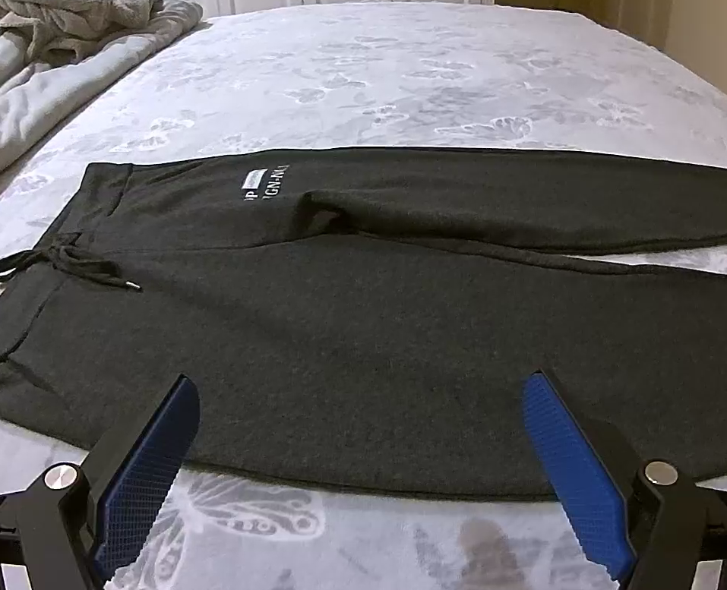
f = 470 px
### Give a pixel on the bed, and its distance along the optical axis in centimetres.
column 399, row 86, 64.3 cm

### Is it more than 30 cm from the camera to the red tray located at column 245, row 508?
No red tray in view, so I can't say.

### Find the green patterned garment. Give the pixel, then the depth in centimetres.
I can't see the green patterned garment here.

